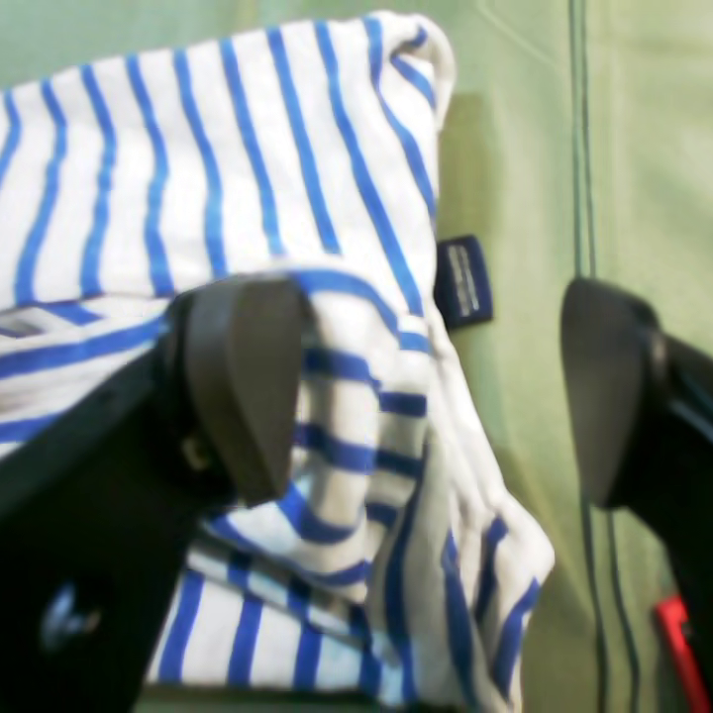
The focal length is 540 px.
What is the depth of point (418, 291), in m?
0.17
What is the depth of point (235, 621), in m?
0.15
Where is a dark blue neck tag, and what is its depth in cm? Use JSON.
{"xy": [462, 281], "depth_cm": 18.3}
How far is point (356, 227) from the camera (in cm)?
17.2
